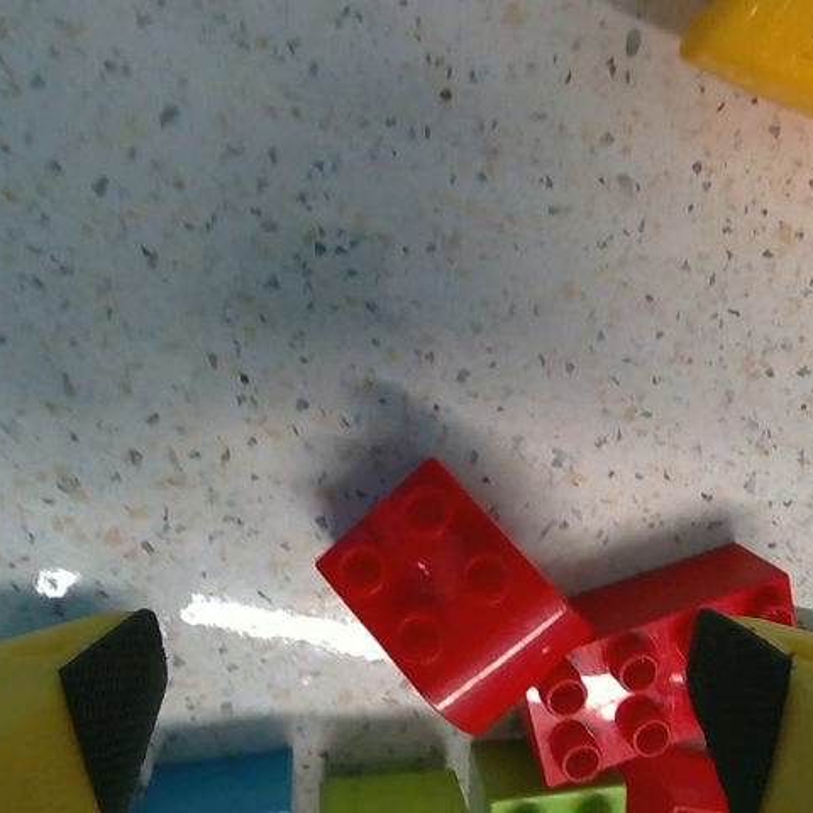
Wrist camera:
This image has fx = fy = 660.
* **the red lego at (444, 593) horizontal offset from tool tip (centimetres; count right as positive):** +0.3
* **fingers to the red lego at (444, 593) forward along the gripper's axis (centimetres):** 2.7
